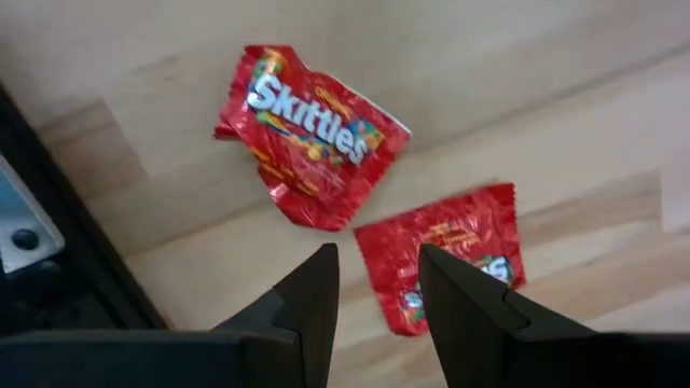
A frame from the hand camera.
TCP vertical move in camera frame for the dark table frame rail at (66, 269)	down
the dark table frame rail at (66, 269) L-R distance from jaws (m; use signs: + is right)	-0.133
